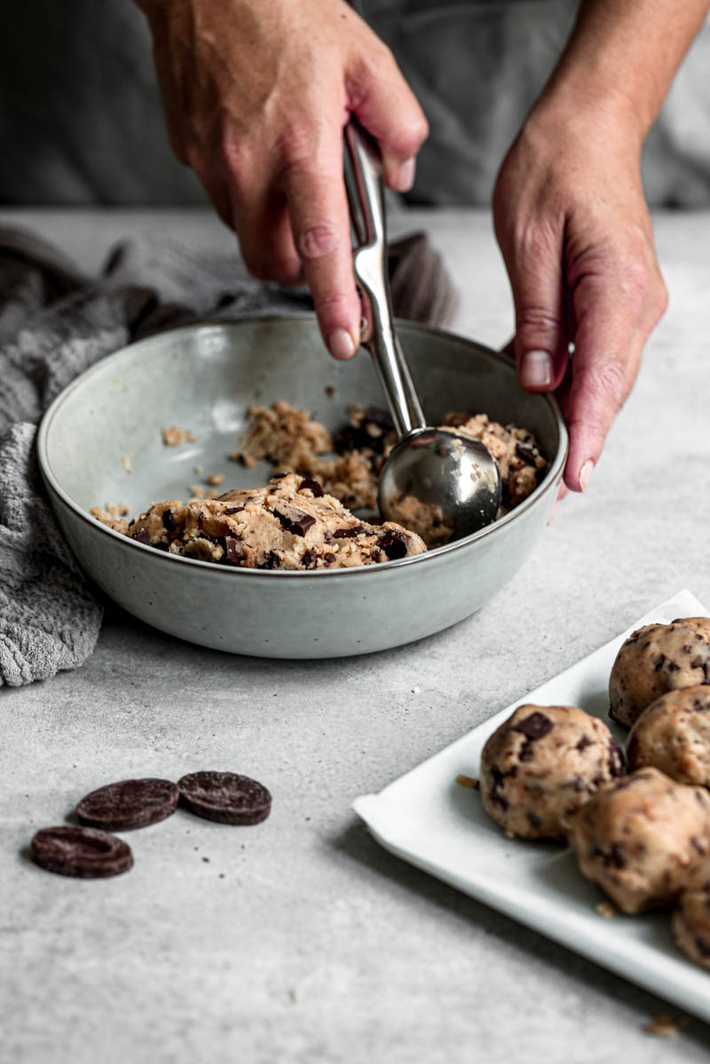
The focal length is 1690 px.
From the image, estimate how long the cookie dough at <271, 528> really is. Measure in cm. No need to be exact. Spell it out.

eleven centimetres

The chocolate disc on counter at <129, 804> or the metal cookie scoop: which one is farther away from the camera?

the metal cookie scoop

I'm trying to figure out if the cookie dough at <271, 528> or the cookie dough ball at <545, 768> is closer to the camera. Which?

the cookie dough ball

